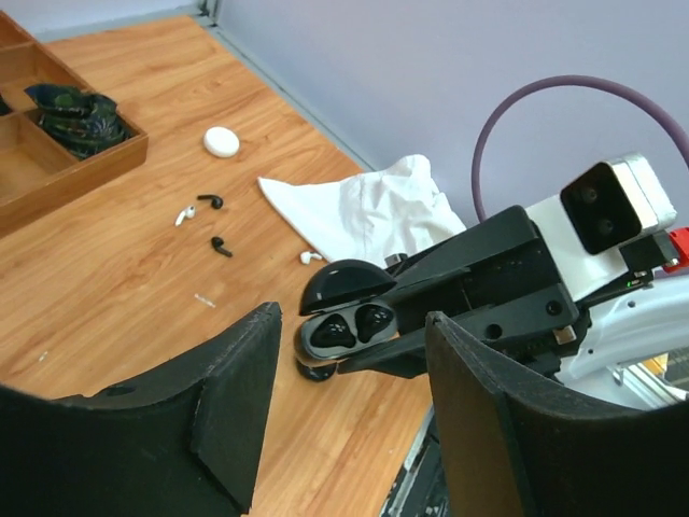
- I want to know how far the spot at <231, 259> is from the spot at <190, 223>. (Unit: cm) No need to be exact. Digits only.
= 7
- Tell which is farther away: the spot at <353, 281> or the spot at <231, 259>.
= spot at <231, 259>
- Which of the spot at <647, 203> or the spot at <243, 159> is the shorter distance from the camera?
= spot at <647, 203>
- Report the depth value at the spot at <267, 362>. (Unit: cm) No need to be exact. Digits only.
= 13
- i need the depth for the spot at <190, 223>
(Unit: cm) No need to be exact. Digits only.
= 52
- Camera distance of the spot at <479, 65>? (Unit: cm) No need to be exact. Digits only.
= 64
